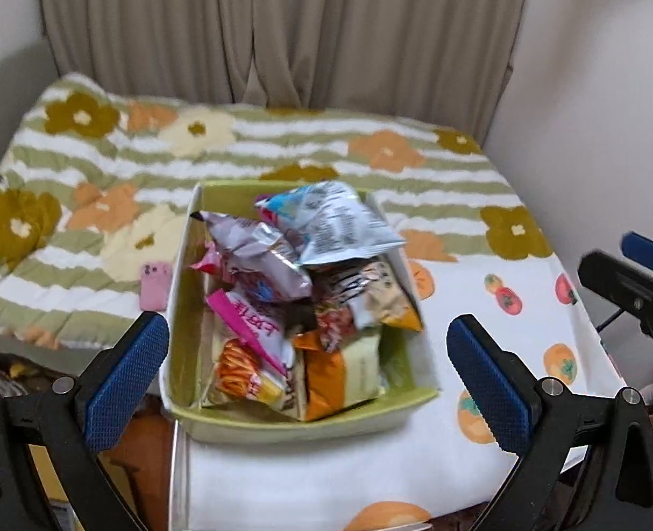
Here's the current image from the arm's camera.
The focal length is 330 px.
The blue-and-white packet at (x=336, y=226) and the flowered quilt at (x=94, y=194): distance? Round it. Answer in a sentence.
Answer:
The distance is about 84 centimetres.
Depth-wise, the blue-and-white packet at (x=336, y=226) or the flowered quilt at (x=94, y=194): which comes first? Answer in a sentence.
Answer:
It looks like the blue-and-white packet is nearer.
How far does the pink phone at (x=155, y=286) lie from the point of view of this shot? Round it. Tell me briefly.
Answer:
65 centimetres from the camera.
What's farther from the viewpoint: the spot at pixel (x=97, y=40) or the spot at pixel (x=211, y=393)? Answer in a sentence.
Answer:
The more distant is the spot at pixel (x=97, y=40).
What's the depth of the spot at pixel (x=473, y=253) in this frame? Round it. Tell me briefly.
Answer:
Approximately 88 centimetres.
So is the spot at pixel (x=461, y=61) further from the camera than 250 centimetres, would you say? Yes or no?
Answer:
No
